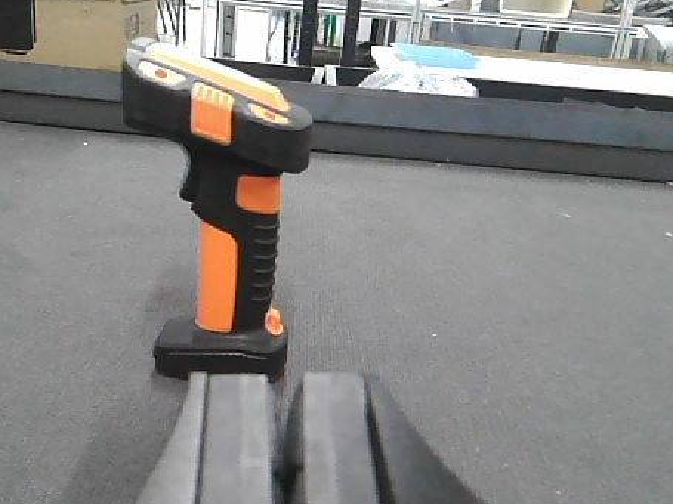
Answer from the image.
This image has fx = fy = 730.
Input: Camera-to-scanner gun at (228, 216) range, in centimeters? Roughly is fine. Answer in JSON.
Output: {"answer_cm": 39}
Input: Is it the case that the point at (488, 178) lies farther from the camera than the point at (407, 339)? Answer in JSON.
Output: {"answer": true}
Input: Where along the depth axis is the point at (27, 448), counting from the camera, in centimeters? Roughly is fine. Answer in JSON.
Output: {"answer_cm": 35}
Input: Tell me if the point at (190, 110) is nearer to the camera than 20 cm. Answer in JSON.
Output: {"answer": false}
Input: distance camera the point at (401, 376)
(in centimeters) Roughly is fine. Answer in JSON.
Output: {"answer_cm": 46}
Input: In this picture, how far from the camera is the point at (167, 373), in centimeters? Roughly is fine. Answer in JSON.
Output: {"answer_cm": 42}
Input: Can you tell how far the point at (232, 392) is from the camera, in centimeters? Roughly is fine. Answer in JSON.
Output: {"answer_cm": 11}
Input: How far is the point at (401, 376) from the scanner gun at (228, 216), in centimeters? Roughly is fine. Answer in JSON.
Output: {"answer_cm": 15}
